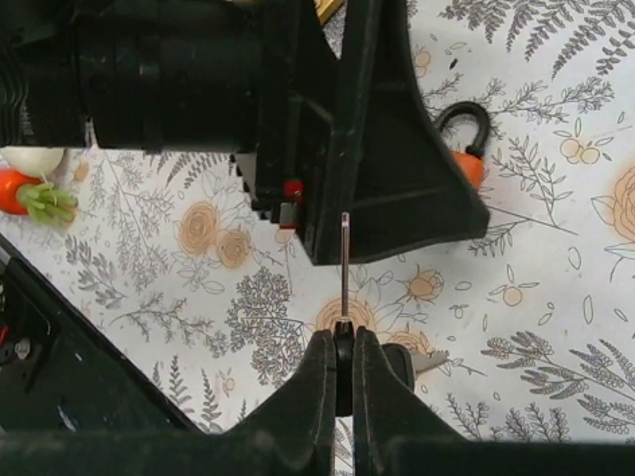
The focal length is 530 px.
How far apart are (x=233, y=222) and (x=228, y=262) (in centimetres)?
2.8

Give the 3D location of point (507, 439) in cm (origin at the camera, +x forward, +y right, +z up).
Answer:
(23.6, 8.9, -9.4)

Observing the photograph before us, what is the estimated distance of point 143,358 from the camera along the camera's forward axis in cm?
39.3

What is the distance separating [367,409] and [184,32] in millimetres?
146

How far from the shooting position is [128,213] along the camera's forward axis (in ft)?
1.448

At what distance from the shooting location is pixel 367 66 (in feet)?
0.524

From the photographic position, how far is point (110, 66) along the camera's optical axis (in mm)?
177

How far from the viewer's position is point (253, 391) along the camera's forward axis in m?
0.327

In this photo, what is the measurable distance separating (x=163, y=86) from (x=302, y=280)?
0.167 m

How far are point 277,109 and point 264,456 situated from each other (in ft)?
0.529

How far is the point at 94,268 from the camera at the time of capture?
45.2cm

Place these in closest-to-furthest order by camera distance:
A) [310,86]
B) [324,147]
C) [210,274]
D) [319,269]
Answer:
[324,147]
[310,86]
[319,269]
[210,274]

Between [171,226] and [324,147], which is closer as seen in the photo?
[324,147]

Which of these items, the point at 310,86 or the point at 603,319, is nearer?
the point at 310,86

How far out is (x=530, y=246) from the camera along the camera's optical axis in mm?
250

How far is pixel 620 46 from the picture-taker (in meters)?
0.248

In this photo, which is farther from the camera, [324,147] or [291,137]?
[291,137]

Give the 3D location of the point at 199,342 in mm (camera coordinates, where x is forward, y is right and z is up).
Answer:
(363, -80, -72)

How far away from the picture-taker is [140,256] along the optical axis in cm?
42.1

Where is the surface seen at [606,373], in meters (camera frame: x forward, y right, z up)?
(0.219, 0.126, -0.059)

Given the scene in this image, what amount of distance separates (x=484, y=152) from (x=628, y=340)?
0.117 m

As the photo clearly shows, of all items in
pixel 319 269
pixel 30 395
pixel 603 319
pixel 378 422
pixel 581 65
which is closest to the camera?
pixel 378 422

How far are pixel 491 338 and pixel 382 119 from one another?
12.9 centimetres
